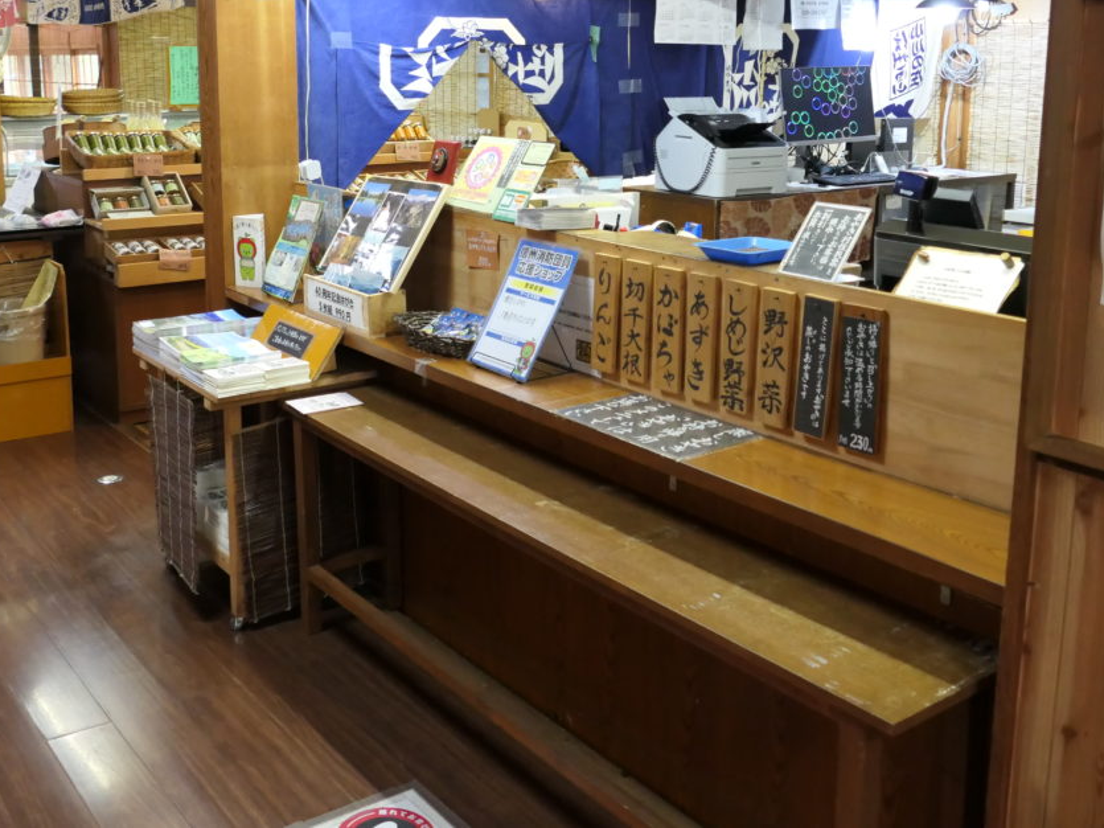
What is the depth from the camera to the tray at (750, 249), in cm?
231.7
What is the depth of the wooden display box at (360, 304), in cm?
308.9
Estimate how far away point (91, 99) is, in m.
7.03
